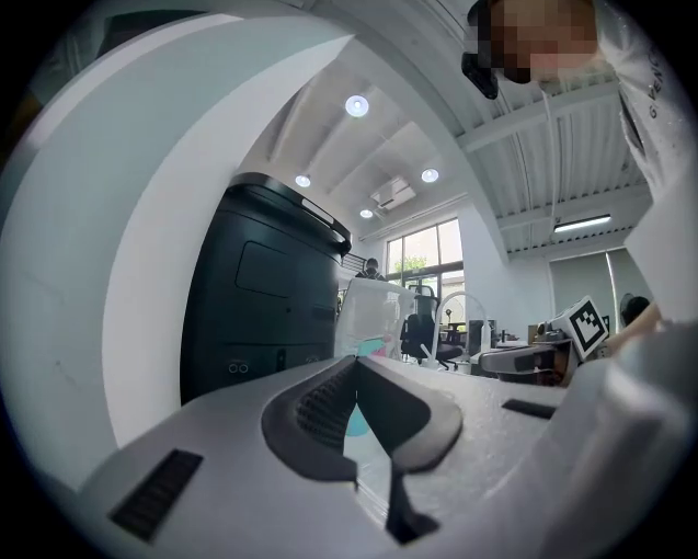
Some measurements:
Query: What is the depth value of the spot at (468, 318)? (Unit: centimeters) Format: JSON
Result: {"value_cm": 370.6}
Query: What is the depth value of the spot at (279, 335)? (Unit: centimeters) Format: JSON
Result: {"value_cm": 41.7}
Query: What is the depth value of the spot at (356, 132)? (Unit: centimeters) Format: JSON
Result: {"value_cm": 352.9}
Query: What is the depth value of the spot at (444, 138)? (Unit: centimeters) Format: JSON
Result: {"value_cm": 113.3}
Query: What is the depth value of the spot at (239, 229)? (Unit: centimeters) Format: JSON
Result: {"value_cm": 36.0}
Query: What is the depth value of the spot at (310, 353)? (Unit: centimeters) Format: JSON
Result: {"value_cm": 49.5}
